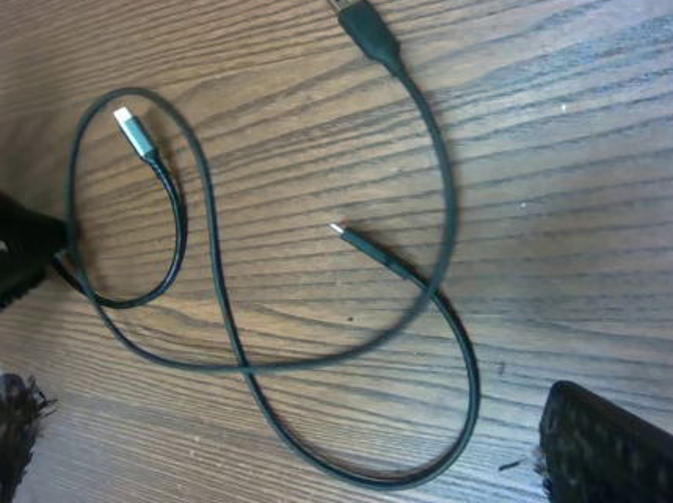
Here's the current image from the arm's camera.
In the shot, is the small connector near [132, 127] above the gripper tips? yes
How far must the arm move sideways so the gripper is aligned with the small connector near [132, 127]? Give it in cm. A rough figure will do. 10 to the left
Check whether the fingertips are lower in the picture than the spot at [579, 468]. no
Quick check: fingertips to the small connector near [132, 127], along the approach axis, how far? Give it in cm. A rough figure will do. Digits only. 21
